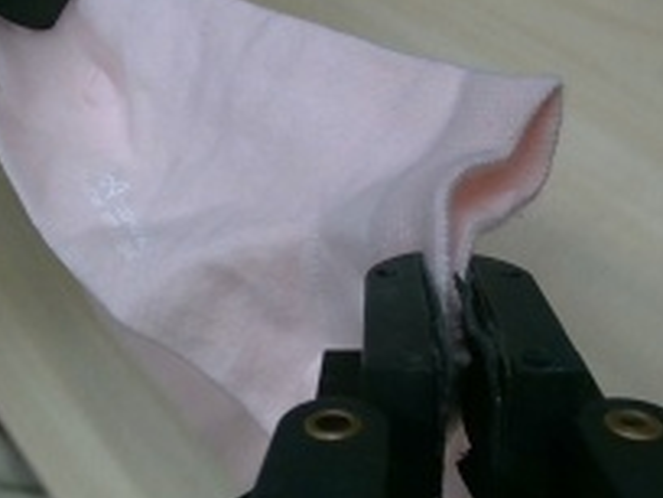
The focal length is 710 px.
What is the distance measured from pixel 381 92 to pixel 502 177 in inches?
1.33

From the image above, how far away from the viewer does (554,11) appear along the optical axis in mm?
261

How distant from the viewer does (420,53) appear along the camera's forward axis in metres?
0.268

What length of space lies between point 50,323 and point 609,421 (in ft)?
0.738

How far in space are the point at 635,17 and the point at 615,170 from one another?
0.066m

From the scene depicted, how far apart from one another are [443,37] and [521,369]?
21.6 centimetres

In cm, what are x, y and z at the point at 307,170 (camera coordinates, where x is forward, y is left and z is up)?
(14.6, 0.5, 1.6)

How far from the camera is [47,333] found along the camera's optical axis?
0.834 ft

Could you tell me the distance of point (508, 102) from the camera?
0.127 meters

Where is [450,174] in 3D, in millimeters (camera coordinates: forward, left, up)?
(119, -20, 13)

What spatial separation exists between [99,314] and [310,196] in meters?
0.138

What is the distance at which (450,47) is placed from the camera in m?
0.266

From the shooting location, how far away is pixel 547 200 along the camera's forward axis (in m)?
0.226

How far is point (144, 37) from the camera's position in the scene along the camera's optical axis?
0.586 feet

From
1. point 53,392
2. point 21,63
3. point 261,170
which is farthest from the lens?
point 53,392

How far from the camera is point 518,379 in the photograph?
2.96 inches

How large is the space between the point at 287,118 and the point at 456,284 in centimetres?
6.5

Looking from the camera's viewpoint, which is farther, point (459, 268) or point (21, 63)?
point (21, 63)

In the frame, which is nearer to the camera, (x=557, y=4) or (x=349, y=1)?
(x=557, y=4)

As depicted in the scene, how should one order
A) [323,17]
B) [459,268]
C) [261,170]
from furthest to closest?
[323,17], [261,170], [459,268]

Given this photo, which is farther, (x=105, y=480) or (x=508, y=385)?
(x=105, y=480)

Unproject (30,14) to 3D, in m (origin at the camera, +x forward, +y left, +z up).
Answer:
(0.196, 0.080, 0.063)

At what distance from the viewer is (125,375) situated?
23.8 cm
